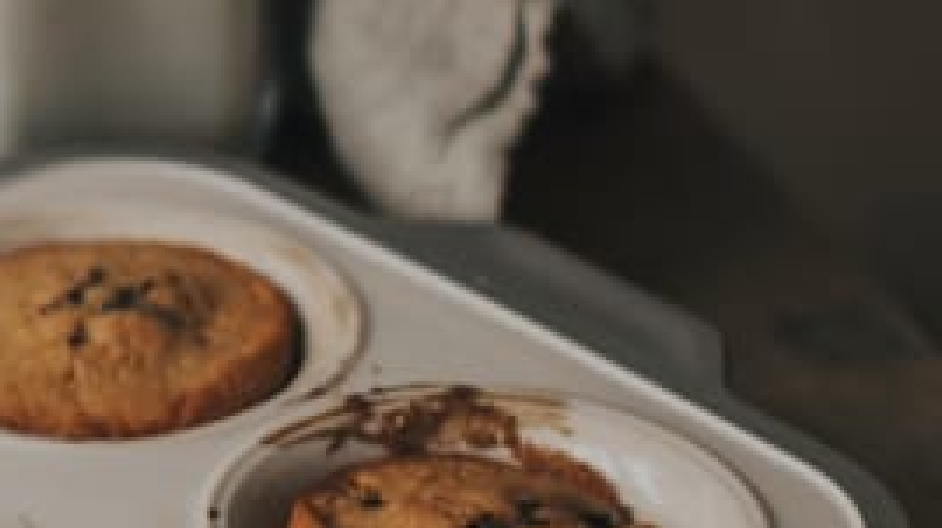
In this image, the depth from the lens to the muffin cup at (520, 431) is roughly 0.90 m.
